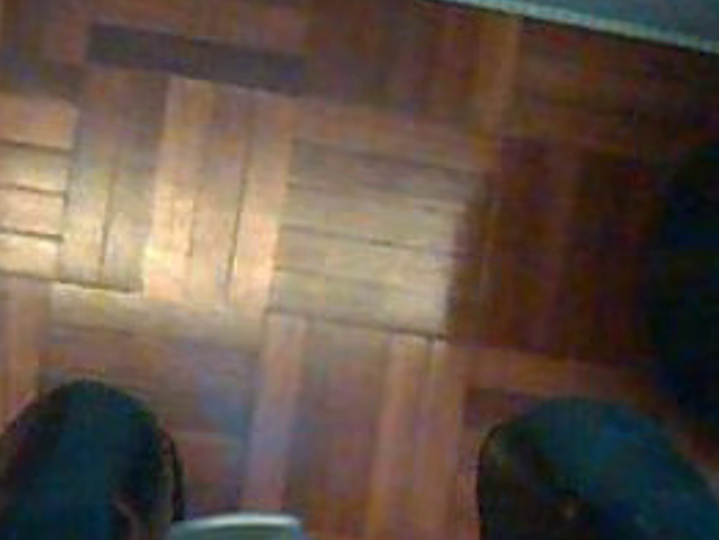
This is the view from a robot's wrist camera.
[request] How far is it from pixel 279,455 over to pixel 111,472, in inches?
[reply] ~22.0 inches.
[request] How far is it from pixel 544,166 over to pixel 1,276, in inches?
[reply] ~12.5 inches.
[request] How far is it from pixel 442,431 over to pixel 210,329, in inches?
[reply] ~5.8 inches.
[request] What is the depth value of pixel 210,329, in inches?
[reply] ~24.7 inches.
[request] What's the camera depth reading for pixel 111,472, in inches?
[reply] ~3.2 inches.
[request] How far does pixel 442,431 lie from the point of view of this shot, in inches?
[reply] ~25.6 inches.
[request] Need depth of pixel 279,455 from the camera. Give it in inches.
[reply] ~24.8 inches.
